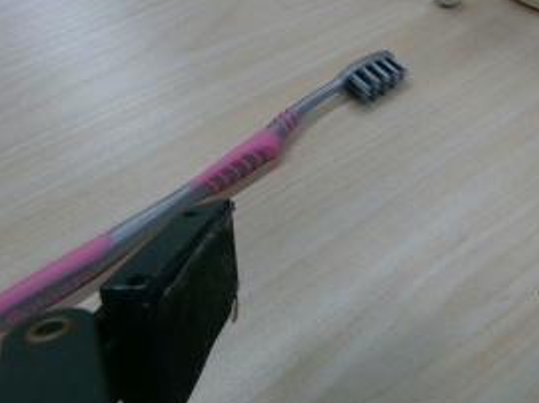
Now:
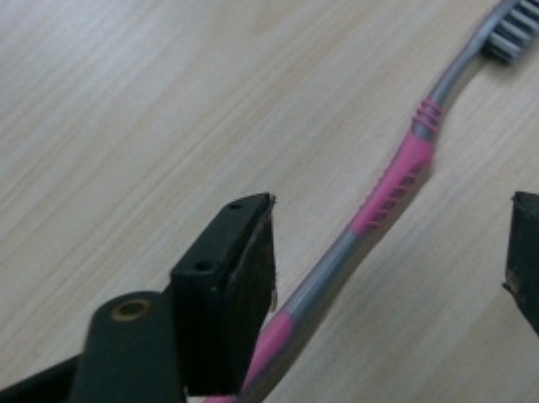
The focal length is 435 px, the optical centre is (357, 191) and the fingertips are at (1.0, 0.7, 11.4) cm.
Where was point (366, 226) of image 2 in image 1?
[204, 183]
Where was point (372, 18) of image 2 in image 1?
[275, 55]
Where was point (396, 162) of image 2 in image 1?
[245, 144]
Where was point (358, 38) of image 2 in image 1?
[260, 66]
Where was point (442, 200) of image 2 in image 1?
[279, 185]
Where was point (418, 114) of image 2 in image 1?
[278, 117]
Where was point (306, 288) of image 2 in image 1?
[136, 219]
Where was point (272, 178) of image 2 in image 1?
[149, 148]
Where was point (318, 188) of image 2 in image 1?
[182, 159]
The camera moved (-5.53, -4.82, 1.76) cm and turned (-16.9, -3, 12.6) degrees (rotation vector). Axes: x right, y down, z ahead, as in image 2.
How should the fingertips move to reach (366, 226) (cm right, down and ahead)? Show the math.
In image 1: (204, 183)
Lens distortion: small
With the camera's turn undone = (204, 183) rotated by (16.9, 3, -12.6) degrees = (211, 85)
Disparity in x = 211 - 366 = -155 px
Pixels from centre = 211 - 357 = -146 px
Depth = (focal length · move right - pixels from centre · move ahead) / disparity = (435 · (-5.53) - (-146) · 1.76) / (-155) = (-2405.55 - (-256.96)) / (-155) = -2148.59 / (-155) = 13.9 cm
Right of the camera = (x - centre x) · depth / focal length = (366 - 357) · 13.9 / 435 = 0.3 cm
Down from the camera = (y - centre y) · depth / focal length = (226 - 191) · 13.9 / 435 = 1.1 cm
From the fingertips = (right, down, depth) - fingertips = (0.3, 1.1, 13.9) - (1.0, 0.7, 11.4) = (-0.7, 0.4, 2.5) cm
Between the fingers? no
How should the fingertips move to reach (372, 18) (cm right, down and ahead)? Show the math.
In image 1: (275, 55)
Lens distortion: small
With the camera's turn undone = (275, 55) rotated by (16.9, 3, -12.6) degrees = (242, -78)
Disparity in x = 242 - 372 = -130 px
Pixels from centre = 242 - 357 = -115 px
Depth = (focal length · move right - pixels from centre · move ahead) / disparity = (435 · (-5.53) - (-115) · 1.76) / (-130) = (-2405.55 - (-202.4)) / (-130) = -2203.15 / (-130) = 16.9 cm
Right of the camera = (x - centre x) · depth / focal length = (372 - 357) · 16.9 / 435 = 0.6 cm
Down from the camera = (y - centre y) · depth / focal length = (18 - 191) · 16.9 / 435 = -6.7 cm
From the fingertips = (right, down, depth) - fingertips = (0.6, -6.7, 16.9) - (1.0, 0.7, 11.4) = (-0.4, -7.4, 5.5) cm
Between the fingers? no
